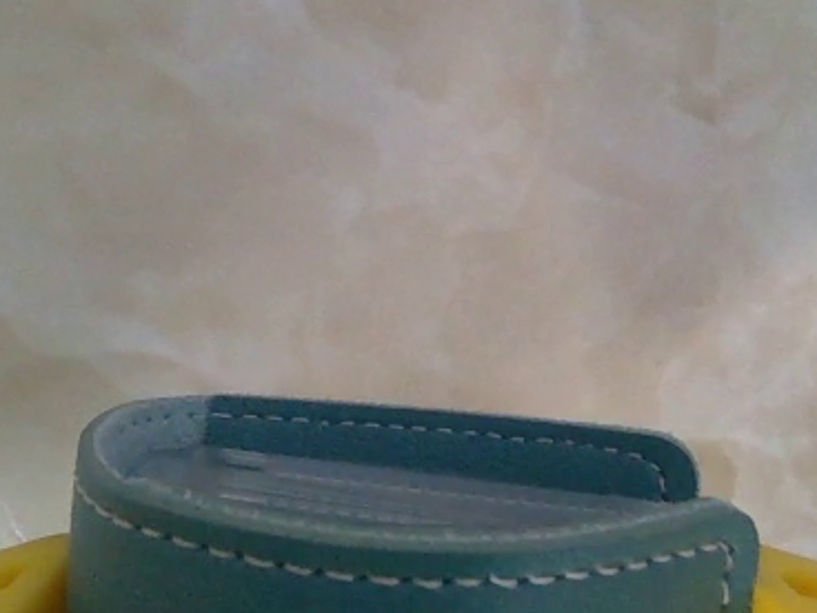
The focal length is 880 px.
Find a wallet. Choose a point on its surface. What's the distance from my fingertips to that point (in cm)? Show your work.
Where the fingertips would meet: pixel (399, 583), depth ≈ 9.4 cm
Wallet: pixel (325, 596), depth ≈ 6.2 cm
Forward = object depth − fingertip depth = 6.2 − 9.4 = -3.2 cm
Right of the fingertips ≈ -0.6 cm
Down from the fingertips ≈ -1.1 cm
Distance = √(forward² + right² + down²) = √((-3.2)² + (-0.6)² + (-1.1)²) = 3.4 cm
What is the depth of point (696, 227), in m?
0.165
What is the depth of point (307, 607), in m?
0.062
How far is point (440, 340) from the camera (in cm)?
14.8
